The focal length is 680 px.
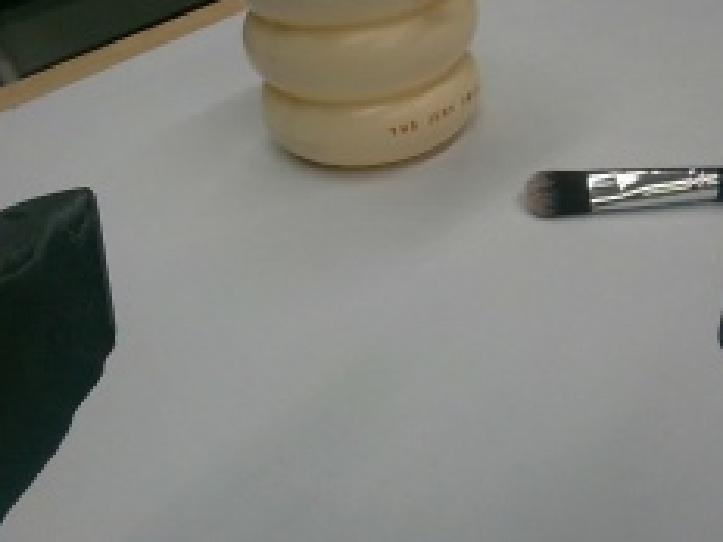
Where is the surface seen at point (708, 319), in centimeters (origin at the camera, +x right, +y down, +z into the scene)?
(10.7, 1.5, 20.6)

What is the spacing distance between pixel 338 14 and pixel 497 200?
94 millimetres

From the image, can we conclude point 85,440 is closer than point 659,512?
No

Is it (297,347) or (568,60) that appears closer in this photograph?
(297,347)

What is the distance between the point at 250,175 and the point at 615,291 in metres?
0.169

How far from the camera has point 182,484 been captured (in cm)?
18.9

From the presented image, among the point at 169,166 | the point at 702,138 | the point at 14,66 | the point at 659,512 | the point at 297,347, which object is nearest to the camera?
the point at 659,512

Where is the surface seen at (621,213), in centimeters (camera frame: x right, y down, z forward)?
(9.8, -2.2, 25.2)

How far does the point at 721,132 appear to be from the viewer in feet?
0.925

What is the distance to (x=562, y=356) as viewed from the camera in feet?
0.669

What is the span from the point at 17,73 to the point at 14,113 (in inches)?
54.30

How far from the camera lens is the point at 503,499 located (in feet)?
0.565

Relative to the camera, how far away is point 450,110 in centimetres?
28.9

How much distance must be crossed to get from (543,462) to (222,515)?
0.085m

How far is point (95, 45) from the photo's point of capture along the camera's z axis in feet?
5.585

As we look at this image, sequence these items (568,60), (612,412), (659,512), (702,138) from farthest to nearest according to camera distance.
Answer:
(568,60), (702,138), (612,412), (659,512)

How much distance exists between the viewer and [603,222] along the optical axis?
9.81 inches

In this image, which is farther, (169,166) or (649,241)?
(169,166)

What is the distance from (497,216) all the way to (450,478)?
11.5 cm

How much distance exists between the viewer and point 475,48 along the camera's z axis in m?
0.383

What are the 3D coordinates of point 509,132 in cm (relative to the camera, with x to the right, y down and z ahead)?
(6.8, -6.4, 30.7)

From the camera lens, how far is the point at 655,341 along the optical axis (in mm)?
203

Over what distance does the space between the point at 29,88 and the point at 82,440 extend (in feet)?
1.140
